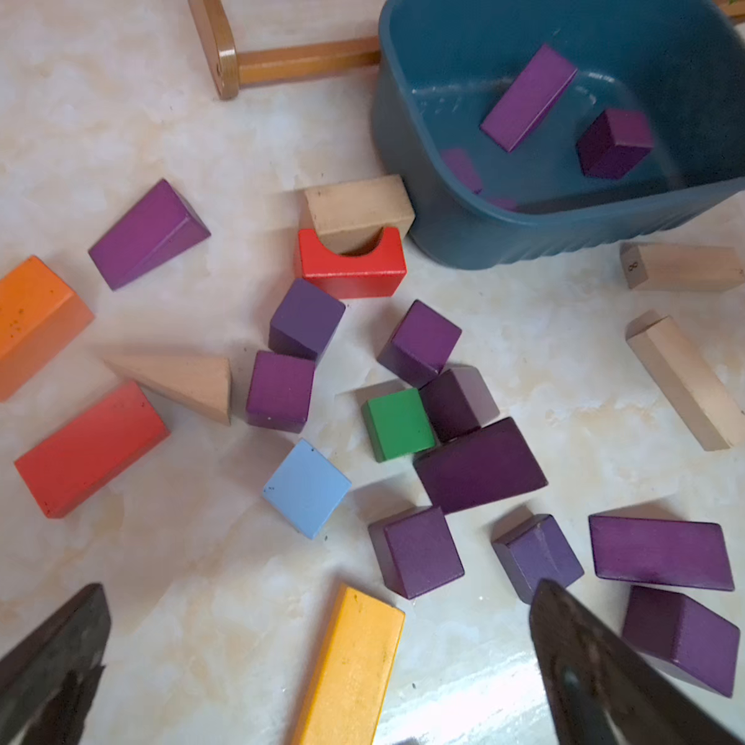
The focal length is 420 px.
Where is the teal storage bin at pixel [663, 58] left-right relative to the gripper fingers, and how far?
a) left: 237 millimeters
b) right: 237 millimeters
b
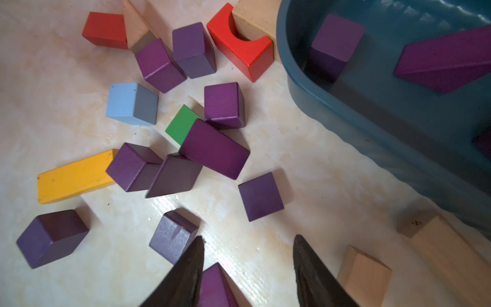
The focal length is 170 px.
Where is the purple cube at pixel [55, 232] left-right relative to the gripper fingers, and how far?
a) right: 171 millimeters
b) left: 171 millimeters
b
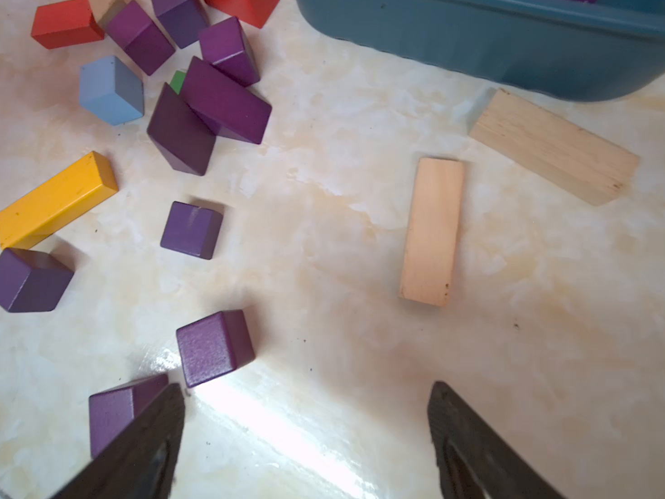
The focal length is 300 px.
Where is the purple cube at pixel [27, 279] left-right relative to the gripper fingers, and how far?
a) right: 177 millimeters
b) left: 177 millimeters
b
